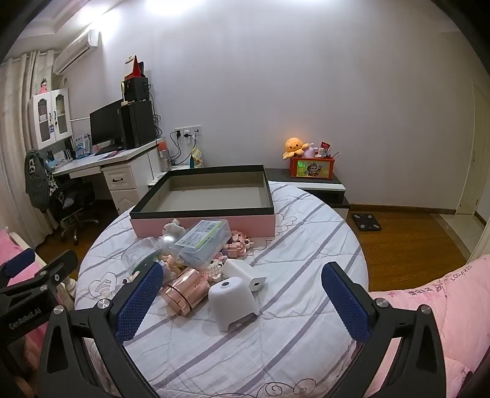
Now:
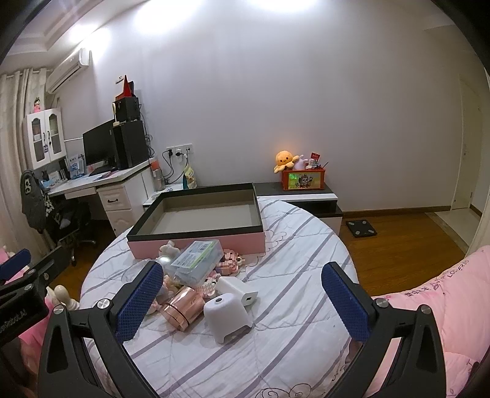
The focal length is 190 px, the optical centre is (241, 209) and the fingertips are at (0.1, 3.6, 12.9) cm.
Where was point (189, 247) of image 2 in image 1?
[195, 226]
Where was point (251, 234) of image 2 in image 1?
[260, 216]
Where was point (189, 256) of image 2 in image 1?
[194, 235]
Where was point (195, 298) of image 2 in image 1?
[199, 280]
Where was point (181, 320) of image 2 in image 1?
[183, 304]
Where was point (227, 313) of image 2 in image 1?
[233, 299]
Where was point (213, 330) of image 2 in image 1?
[217, 316]
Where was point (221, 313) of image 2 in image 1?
[227, 298]
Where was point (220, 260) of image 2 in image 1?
[227, 241]
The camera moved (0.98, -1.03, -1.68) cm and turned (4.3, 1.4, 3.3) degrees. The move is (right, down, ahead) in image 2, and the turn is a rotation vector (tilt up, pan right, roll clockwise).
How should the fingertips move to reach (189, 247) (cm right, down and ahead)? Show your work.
Same point in image 1: (195, 226)
Lens distortion: small
Without the rotation = (195, 226) rotated by (-4.3, -1.4, -3.3) degrees = (191, 243)
Shift in y = 243 - 247 = -4 px, too small to triangulate
Depth ≈ 31.2 cm
Right of the camera ≈ -8.8 cm
Down from the camera ≈ 6.4 cm
From the fingertips = (right, down, depth) - fingertips = (-8.8, 6.4, 31.2) - (0.1, 3.6, 12.9) = (-8.9, 2.8, 18.3) cm
Between the fingers? no
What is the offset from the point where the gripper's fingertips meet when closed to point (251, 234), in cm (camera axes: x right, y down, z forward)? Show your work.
Same point in image 1: (260, 216)
Lens distortion: small
Without the rotation = (260, 216) rotated by (-4.3, -1.4, -3.3) degrees = (256, 229)
Shift in x = 256 - 251 = 5 px, too small to triangulate
Depth ≈ 33.7 cm
Right of the camera = (x - centre x) × depth / focal length = (251 - 241) × 33.7 / 190 = 1.8 cm
Down from the camera = (y - centre y) × depth / focal length = (234 - 209) × 33.7 / 190 = 4.4 cm
From the fingertips = (right, down, depth) - fingertips = (1.8, 4.4, 33.7) - (0.1, 3.6, 12.9) = (1.7, 0.8, 20.8) cm
Between the fingers? no
